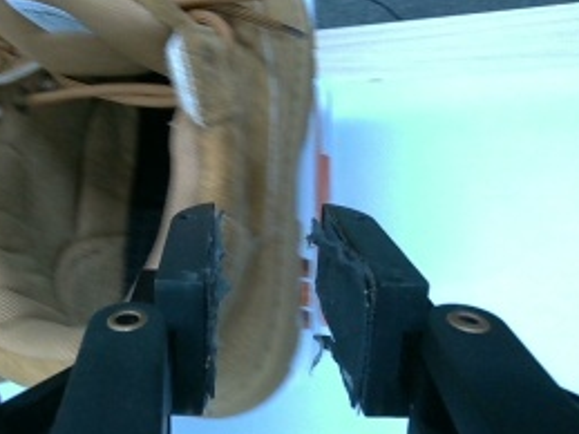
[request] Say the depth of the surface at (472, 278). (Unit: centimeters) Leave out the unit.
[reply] 40.9
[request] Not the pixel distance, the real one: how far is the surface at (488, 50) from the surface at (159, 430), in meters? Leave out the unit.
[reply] 0.469
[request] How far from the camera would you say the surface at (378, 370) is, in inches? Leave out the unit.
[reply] 3.1
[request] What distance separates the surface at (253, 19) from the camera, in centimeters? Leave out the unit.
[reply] 18.6
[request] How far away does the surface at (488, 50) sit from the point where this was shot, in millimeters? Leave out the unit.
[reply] 447
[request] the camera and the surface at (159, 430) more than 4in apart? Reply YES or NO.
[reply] NO
